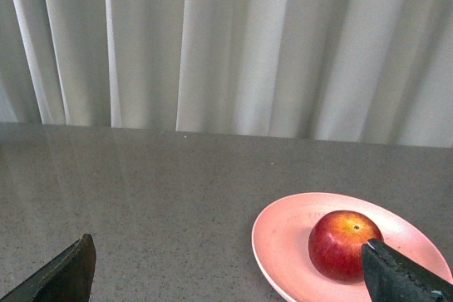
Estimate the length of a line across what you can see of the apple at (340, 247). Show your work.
True span ~ 8.1 cm
Endpoints: (325, 276), (358, 213)
Span in pixels = sqrt((358 - 325)**2 + (276 - 213)**2) = 71 px
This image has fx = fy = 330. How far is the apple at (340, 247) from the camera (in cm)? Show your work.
Depth = focal length * true span / span in pixels = 330 * 8.1 / 71 = 37.6 cm
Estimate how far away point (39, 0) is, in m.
0.631
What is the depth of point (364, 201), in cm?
47.7
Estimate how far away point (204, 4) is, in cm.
59.5
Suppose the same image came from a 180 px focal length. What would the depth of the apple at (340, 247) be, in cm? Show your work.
Depth = focal length * true span / span in pixels = 180 * 8.1 / 71 = 20.5 cm
